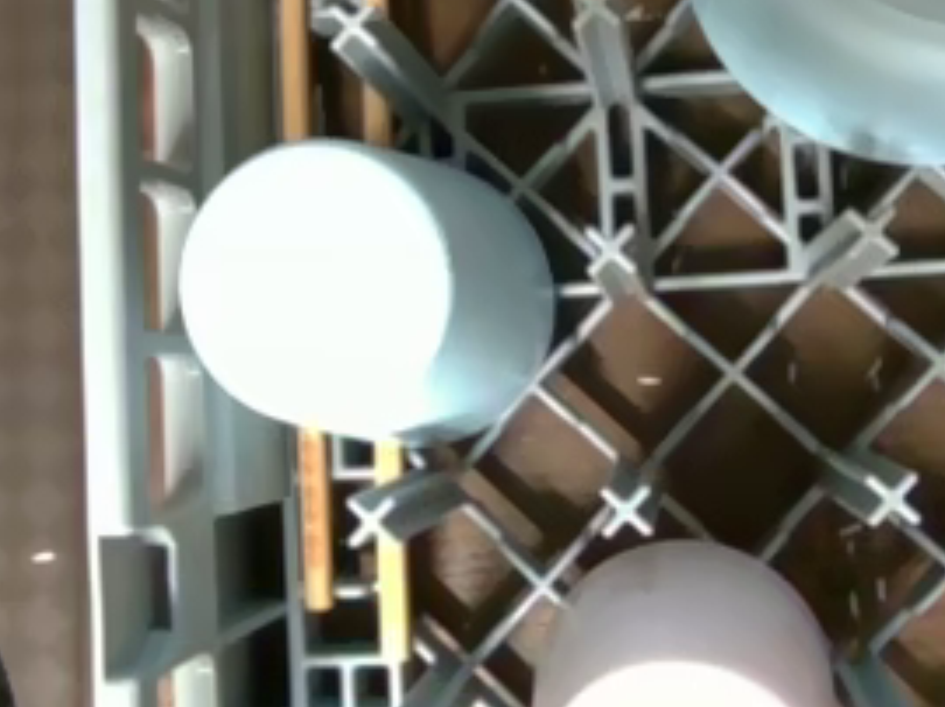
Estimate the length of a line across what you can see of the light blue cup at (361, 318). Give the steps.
Real size: about 5.9 cm
Endpoints: (336, 435), (399, 152)
Size in pixels = sqrt((399 - 336)^2 + (435 - 152)^2) = 290 px
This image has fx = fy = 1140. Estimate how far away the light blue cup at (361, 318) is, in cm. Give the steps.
Depth = focal length * real size / size in pixels = 1140 * 5.9 / 290 = 23.2 cm
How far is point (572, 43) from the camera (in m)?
0.32
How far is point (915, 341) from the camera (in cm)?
29.6
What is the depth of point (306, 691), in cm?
31.0
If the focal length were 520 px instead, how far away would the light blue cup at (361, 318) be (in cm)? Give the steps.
Depth = focal length * real size / size in pixels = 520 * 5.9 / 290 = 10.6 cm
